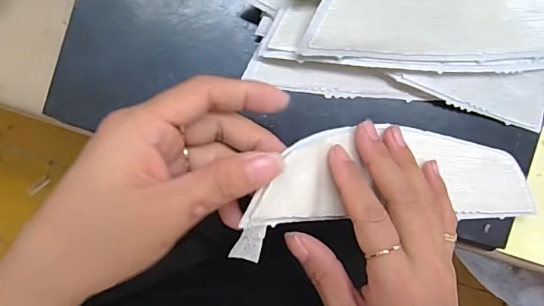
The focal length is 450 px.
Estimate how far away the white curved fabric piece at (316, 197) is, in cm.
26.0
